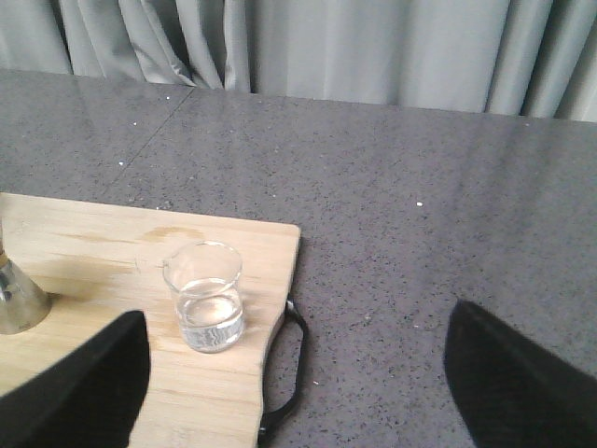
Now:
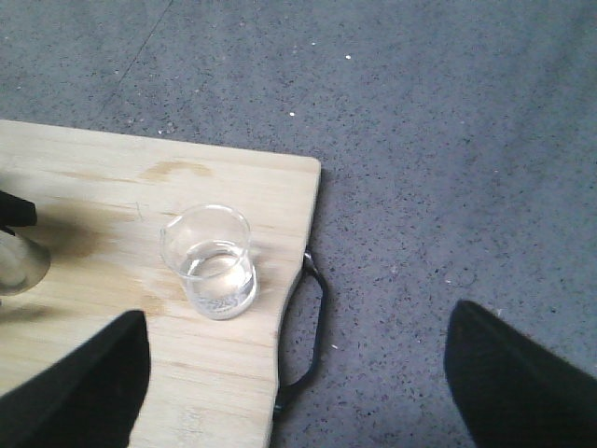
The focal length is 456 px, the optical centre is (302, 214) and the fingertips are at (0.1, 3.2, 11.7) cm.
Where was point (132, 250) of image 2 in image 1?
[128, 296]
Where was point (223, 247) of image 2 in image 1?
[217, 284]
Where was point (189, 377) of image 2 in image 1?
[179, 402]
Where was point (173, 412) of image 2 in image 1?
[162, 432]
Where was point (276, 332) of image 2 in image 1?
[261, 363]
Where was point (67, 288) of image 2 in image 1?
[65, 328]
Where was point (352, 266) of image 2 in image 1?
[329, 314]
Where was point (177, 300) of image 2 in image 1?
[169, 337]
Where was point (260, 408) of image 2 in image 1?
[246, 428]
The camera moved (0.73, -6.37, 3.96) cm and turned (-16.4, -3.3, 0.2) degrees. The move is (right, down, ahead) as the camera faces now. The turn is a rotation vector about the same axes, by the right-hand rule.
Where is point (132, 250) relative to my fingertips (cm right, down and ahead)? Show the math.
In image 1: (128, 296)
Lens distortion: small
Without the rotation = (128, 296) rotated by (16.4, 3.3, -0.2) degrees = (159, 165)
Disparity in y = 165 - 250 = -85 px
Pixels from centre = 165 - 214 = -49 px
Depth = (focal length * move down - pixels from centre * move ahead) / disparity = (456 * (-6.37) - (-49) * 3.96) / (-85) = (-2904.72 - (-194.04)) / (-85) = -2710.68 / (-85) = 31.9 cm
Right of the camera = (x - centre x) * depth / focal length = (132 - 302) * 31.9 / 456 = -11.9 cm
Down from the camera = (y - centre y) * depth / focal length = (250 - 214) * 31.9 / 456 = 2.5 cm
Offset = (right, down, depth) - fingertips = (-11.9, 2.5, 31.9) - (0.1, 3.2, 11.7) = (-12.0, -0.7, 20.2) cm
Between the fingers? no
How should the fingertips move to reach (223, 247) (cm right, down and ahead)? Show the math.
In image 1: (217, 284)
Lens distortion: small
Without the rotation = (217, 284) rotated by (16.4, 3.3, -0.2) degrees = (244, 153)
Disparity in y = 153 - 247 = -94 px
Pixels from centre = 153 - 214 = -61 px
Depth = (focal length * move down - pixels from centre * move ahead) / disparity = (456 * (-6.37) - (-61) * 3.96) / (-94) = (-2904.72 - (-241.56)) / (-94) = -2663.16 / (-94) = 28.3 cm
Right of the camera = (x - centre x) * depth / focal length = (223 - 302) * 28.3 / 456 = -4.9 cm
Down from the camera = (y - centre y) * depth / focal length = (247 - 214) * 28.3 / 456 = 2.0 cm
Offset = (right, down, depth) - fingertips = (-4.9, 2.0, 28.3) - (0.1, 3.2, 11.7) = (-5.0, -1.2, 16.6) cm
Between the fingers? no
